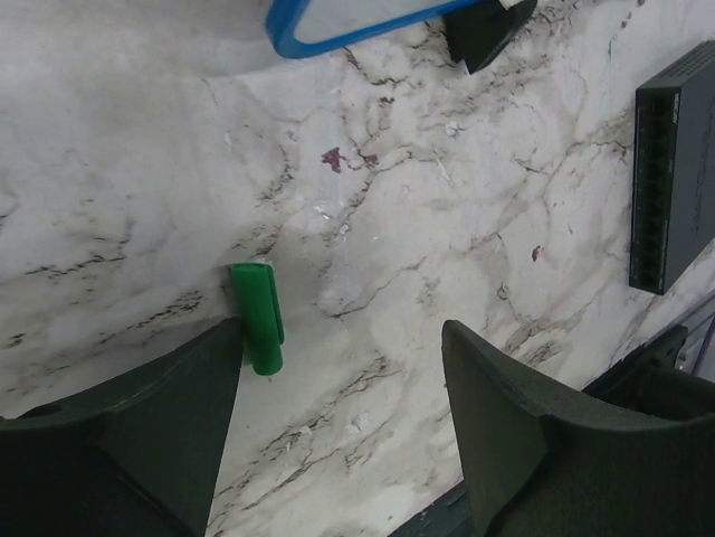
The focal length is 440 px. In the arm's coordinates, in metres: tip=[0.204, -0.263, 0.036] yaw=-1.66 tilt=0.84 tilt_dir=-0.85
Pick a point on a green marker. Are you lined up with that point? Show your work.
Green marker: pixel (254, 282)
Where the gripper would land, going straight down: (304, 307)
Error right in the image: about -0.023 m
Error up in the image: about 0.017 m
Image right, in the arm's axes = (cos(yaw), sin(yaw)) = (cos(-1.66), sin(-1.66)) = (-0.089, -0.996)
Image up, in the arm's axes = (-sin(yaw), cos(yaw)) = (0.996, -0.089)
Move = error right * image right + error up * image up = -0.023 * (-0.089, -0.996) + 0.017 * (0.996, -0.089) = (0.019, 0.021) m
Target = tip + move = (0.204, -0.263) + (0.019, 0.021) = (0.223, -0.242) m
Length of the move = sqrt(0.019^2 + 0.021^2) = 0.028 m
Lined up (within 0.02 m)? 0.028 >= 0.02, so no
